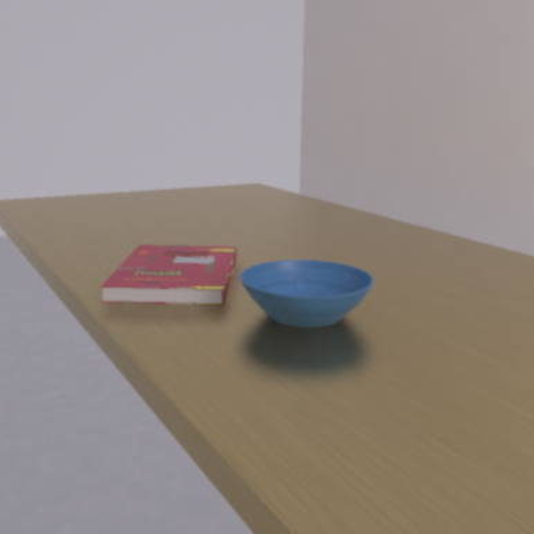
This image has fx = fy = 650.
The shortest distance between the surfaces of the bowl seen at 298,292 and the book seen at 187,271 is 28mm.
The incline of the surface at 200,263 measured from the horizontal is 0 deg.
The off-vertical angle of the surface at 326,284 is 39 deg.
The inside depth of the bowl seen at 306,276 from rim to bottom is 31mm.
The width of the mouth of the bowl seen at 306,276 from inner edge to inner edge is 120mm.
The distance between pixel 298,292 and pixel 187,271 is 126mm.
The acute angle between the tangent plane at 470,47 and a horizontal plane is 90 deg.
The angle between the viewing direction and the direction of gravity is 75 deg.
